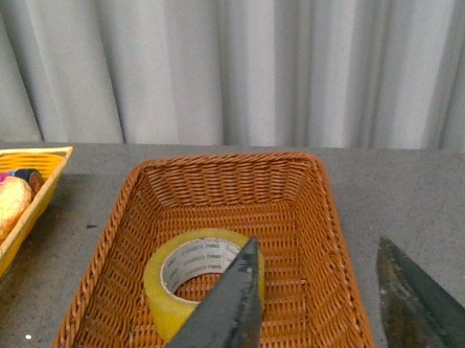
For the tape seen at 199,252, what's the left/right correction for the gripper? left by 3.4 inches
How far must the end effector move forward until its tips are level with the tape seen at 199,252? 9.3 inches
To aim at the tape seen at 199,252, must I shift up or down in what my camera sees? down
